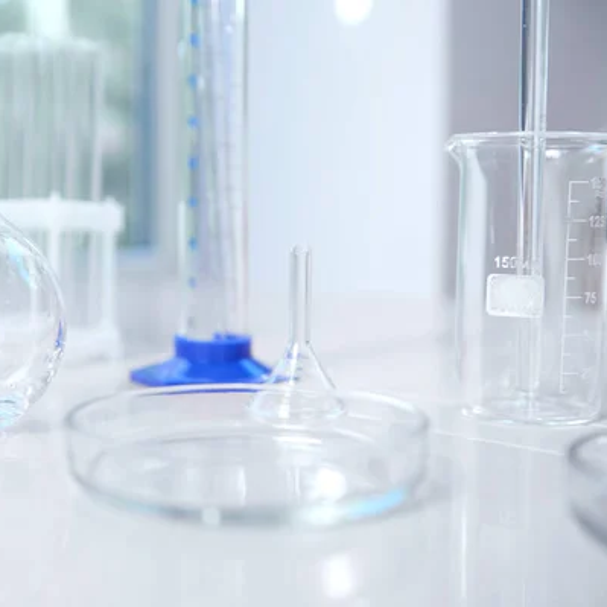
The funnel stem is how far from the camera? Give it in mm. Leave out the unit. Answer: 489
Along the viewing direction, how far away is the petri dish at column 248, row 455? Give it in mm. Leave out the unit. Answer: 422
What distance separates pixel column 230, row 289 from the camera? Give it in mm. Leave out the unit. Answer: 542
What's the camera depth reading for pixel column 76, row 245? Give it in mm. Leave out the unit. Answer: 614
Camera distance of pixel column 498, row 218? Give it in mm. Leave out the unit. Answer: 483
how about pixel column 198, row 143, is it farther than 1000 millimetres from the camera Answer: Nope.
